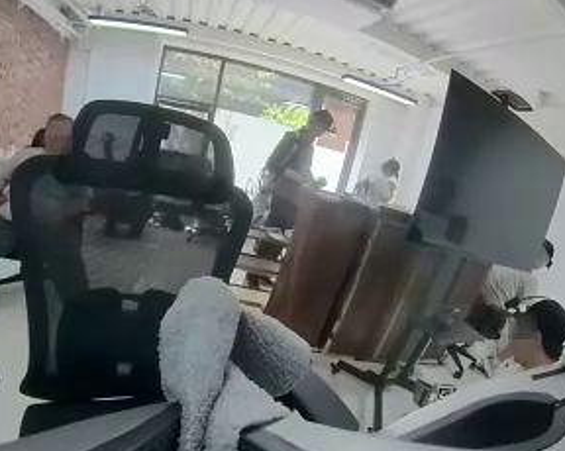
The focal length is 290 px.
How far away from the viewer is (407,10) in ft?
7.413

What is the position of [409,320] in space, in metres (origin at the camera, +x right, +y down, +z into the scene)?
(0.659, 0.469, 1.484)

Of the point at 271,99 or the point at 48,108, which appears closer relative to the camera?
the point at 48,108

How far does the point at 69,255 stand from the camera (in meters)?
0.421

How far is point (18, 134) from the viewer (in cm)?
224.0

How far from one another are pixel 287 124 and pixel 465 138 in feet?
10.565

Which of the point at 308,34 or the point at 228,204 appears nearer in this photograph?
the point at 228,204

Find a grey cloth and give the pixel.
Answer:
(205, 328)

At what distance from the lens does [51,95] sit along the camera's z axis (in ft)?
9.147

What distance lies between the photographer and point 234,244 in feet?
2.035

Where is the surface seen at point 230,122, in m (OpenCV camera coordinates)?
(-0.654, -1.396, 3.860)

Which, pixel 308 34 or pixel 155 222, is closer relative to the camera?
pixel 155 222

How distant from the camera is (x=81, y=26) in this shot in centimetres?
282.3

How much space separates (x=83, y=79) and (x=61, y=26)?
76.9cm

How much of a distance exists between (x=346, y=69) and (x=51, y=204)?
424.8 cm

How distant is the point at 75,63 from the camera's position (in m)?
2.981

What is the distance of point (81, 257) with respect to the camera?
433 mm

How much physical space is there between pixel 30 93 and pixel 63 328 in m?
3.360
